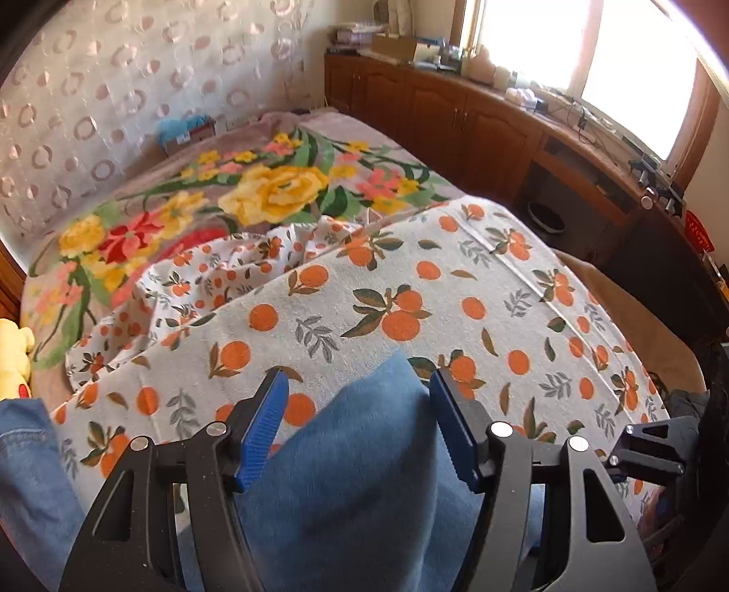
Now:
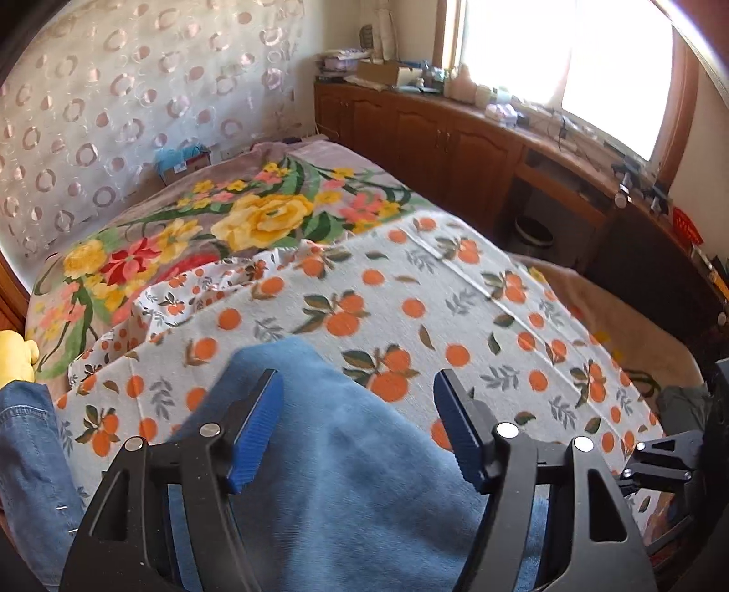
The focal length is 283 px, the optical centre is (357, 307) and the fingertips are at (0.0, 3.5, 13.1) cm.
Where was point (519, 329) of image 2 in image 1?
[570, 333]
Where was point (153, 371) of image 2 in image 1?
[170, 382]
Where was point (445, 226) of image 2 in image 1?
[492, 215]
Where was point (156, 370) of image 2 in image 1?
[173, 381]
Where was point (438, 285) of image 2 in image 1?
[494, 282]
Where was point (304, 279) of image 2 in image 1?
[352, 269]
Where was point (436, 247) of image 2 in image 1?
[487, 238]
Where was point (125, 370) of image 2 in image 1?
[134, 379]
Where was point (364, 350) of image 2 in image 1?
[427, 357]
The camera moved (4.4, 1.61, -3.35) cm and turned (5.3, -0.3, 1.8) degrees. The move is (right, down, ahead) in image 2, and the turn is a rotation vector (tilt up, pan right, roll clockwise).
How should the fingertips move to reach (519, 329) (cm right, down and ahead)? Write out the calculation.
In image 1: (570, 333)
Lens distortion: too large to triangulate
Depth ≈ 23.1 cm
Right of the camera ≈ 15.0 cm
Down from the camera ≈ 2.0 cm
Offset = (right, down, depth) − fingertips = (15.0, 2.0, 23.1) − (0.0, 3.5, 13.1) = (15.0, -1.5, 10.0) cm
Between the fingers? no
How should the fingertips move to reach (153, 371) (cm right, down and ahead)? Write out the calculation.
In image 1: (170, 382)
Lens distortion: significant, but it mostly cancels in the depth
Corrected for the turn = (170, 382) rotated by (-5.3, 0.3, -1.8) degrees = (169, 417)
Disparity in y = 417 − 371 = 46 px
Pixels from centre = 417 − 307 = 110 px
Depth = (focal length × move down − pixels from centre × move ahead) ÷ disparity = (283 × 1.61 − 110 × (-3.35)) ÷ 46 = (455.63 − (-368.5)) ÷ 46 = 824.13 ÷ 46 = 17.9 cm
Right of the camera ≈ -16.4 cm
Down from the camera ≈ 5.2 cm
Offset = (right, down, depth) − fingertips = (-16.4, 5.2, 17.9) − (0.0, 3.5, 13.1) = (-16.4, 1.7, 4.8) cm
Between the fingers? no
